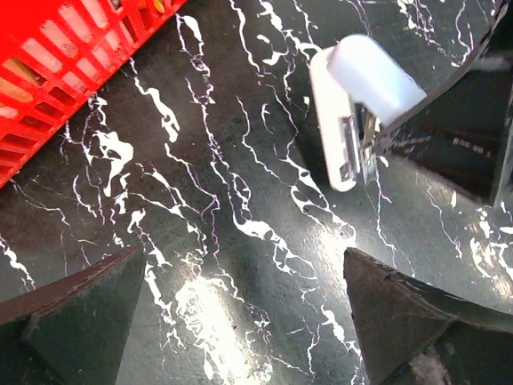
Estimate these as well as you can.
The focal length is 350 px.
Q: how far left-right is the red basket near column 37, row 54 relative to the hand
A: To line the gripper up with the red basket near column 37, row 54, it needs to move 12.7 centimetres left.
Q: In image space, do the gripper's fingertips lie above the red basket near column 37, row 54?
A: No.
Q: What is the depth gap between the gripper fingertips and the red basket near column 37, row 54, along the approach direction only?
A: The red basket near column 37, row 54 lies ahead of the gripper tips, along the gripper axis, by 12.7 centimetres.
